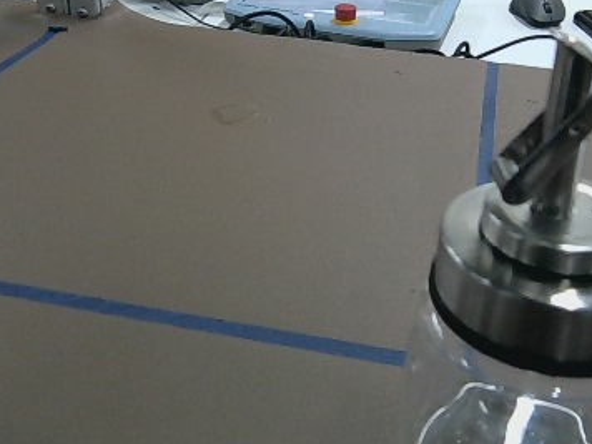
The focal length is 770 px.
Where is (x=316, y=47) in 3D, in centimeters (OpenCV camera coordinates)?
(1.9, -16.2, 70.1)

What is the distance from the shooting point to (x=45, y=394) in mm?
347

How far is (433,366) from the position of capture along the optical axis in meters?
0.175

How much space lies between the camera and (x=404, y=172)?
51.8cm

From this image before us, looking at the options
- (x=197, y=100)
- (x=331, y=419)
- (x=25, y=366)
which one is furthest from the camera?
(x=197, y=100)

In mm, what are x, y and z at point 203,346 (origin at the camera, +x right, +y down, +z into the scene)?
(-44, 59, 375)

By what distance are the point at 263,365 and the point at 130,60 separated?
1.244 feet

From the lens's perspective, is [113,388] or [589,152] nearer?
[113,388]

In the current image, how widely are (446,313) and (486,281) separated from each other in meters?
0.014

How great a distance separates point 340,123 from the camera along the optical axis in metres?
0.574

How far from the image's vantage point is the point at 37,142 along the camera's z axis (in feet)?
1.762

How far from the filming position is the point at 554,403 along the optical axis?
0.522 feet

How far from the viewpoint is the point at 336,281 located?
419 millimetres

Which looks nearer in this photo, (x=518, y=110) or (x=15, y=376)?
(x=15, y=376)

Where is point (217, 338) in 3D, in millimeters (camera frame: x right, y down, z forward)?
(-38, 56, 380)

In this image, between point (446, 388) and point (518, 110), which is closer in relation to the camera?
point (446, 388)

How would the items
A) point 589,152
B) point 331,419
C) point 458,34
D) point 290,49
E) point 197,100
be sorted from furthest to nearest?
point 458,34 > point 290,49 > point 197,100 > point 589,152 > point 331,419

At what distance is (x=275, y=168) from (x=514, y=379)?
369mm

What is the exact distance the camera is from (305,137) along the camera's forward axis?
55.4cm

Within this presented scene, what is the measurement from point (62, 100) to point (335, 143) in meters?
0.215

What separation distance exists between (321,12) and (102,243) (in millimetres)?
650

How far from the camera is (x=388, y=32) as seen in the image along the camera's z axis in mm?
948

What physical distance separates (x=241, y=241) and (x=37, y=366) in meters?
0.132
